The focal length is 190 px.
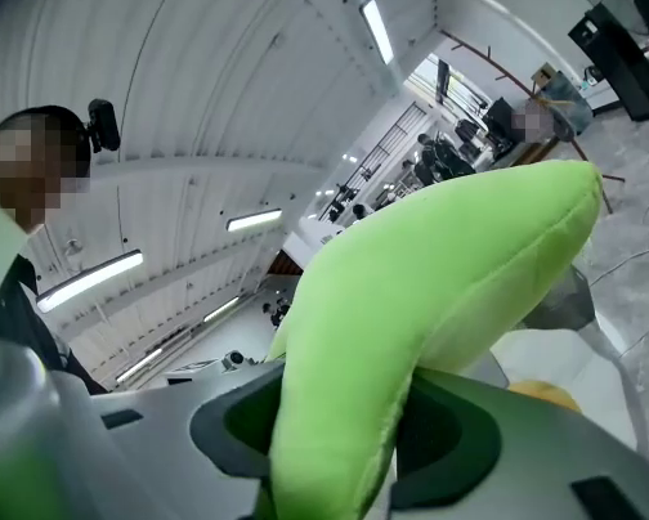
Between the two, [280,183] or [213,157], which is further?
[280,183]

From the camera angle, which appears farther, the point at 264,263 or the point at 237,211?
the point at 264,263

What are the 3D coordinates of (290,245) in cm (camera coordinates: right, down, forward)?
(-91.3, -39.7, 519.2)

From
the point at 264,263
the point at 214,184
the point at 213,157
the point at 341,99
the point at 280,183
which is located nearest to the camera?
the point at 213,157

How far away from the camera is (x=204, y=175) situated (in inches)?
80.23

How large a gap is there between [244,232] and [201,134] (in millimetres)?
2279

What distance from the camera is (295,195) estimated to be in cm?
362.8

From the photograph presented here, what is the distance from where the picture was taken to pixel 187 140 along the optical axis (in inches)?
60.52

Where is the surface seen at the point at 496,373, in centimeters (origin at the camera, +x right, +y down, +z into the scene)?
(73.4, 49.4, 57.3)

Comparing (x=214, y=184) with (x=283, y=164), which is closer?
(x=214, y=184)

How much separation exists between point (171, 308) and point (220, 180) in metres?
2.861

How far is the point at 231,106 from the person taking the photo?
159.0cm

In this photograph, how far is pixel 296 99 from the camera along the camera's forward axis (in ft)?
6.930

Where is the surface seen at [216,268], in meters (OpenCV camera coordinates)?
(-2.291, 0.162, 3.928)

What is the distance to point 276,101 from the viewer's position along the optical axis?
6.314ft

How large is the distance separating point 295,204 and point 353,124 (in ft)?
7.048

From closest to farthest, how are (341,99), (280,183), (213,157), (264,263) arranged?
(213,157) → (341,99) → (280,183) → (264,263)

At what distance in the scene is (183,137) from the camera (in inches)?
58.02

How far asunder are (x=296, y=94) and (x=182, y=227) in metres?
2.237

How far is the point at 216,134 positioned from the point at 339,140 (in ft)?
8.570

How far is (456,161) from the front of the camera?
2.331m

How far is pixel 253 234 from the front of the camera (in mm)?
4141

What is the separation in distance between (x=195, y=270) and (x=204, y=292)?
4.763 feet
